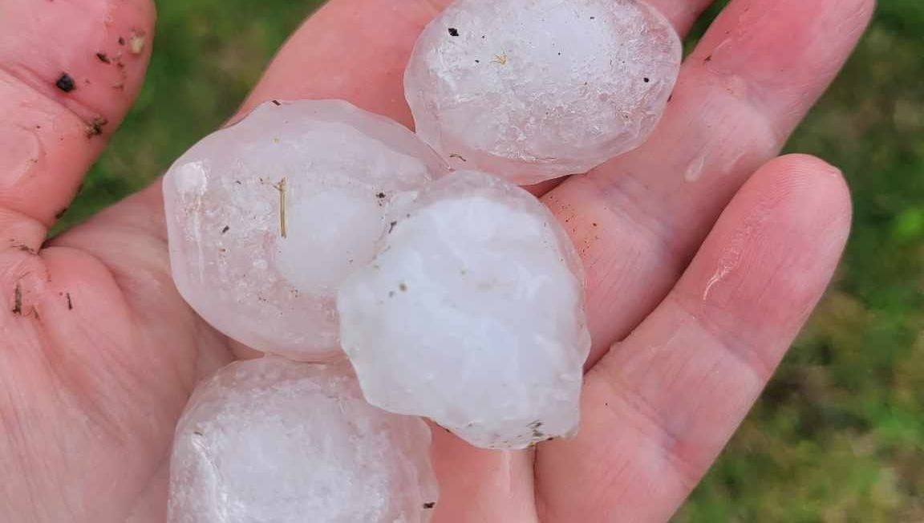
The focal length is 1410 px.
Quick one: is the translucent ice chunk at (285,217) under 0.08m wide? -> yes
How far off is the translucent ice chunk at (285,217) from whoever took this picture in m? Number only. -> 0.206
Tell me the distance from the viewpoint to the bit of plant debris at (281,207). I need it in m. Number only. -> 0.207
